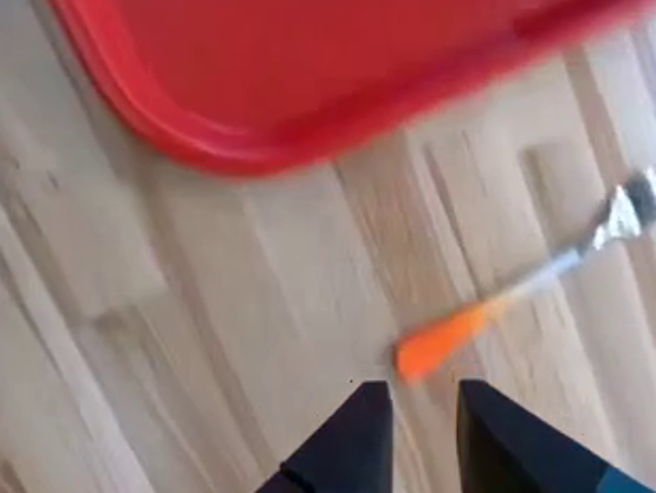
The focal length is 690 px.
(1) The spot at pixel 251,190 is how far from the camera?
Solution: Roughly 0.309 metres from the viewpoint.
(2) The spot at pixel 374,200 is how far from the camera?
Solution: Roughly 0.325 metres from the viewpoint.
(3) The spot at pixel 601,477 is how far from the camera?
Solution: Roughly 0.070 metres from the viewpoint.
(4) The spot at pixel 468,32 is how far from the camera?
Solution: Roughly 0.334 metres from the viewpoint.
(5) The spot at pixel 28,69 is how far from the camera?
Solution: Roughly 0.284 metres from the viewpoint.
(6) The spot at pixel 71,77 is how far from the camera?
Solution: Roughly 0.288 metres from the viewpoint.
